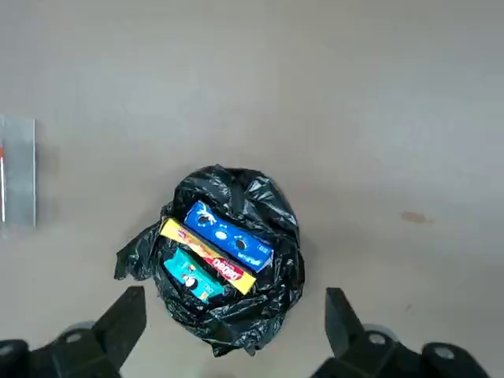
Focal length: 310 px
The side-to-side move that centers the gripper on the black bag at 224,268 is 2.0 inches left.
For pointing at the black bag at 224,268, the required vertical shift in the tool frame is down.
